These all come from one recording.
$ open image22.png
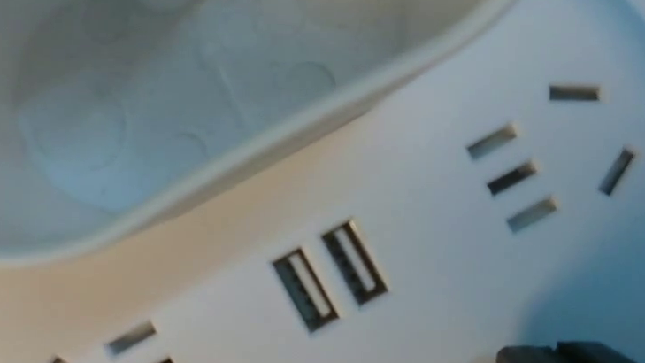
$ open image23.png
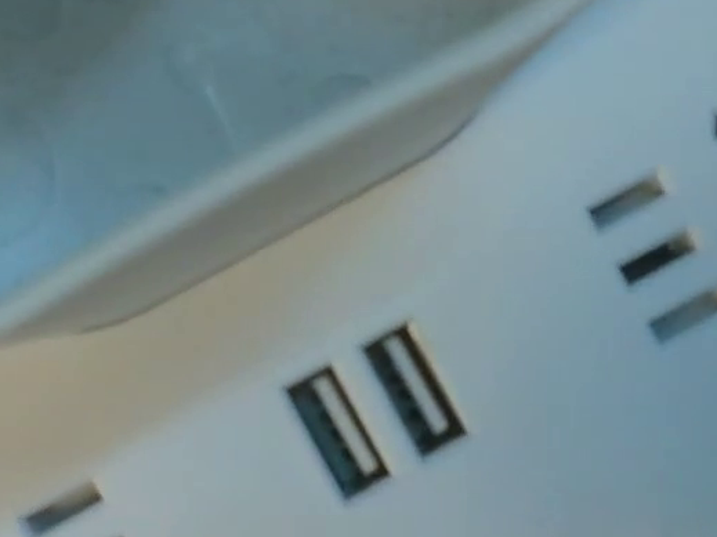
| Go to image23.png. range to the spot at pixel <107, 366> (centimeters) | 11 |
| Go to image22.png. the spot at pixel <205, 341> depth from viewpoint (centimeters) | 11 |
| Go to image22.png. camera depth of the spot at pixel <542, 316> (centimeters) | 12 |
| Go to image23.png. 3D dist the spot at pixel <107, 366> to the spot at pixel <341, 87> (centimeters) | 3 |
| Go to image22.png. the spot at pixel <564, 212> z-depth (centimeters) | 12 |
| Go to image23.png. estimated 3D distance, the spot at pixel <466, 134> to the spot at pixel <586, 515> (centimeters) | 4 |
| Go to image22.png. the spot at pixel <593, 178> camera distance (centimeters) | 12 |
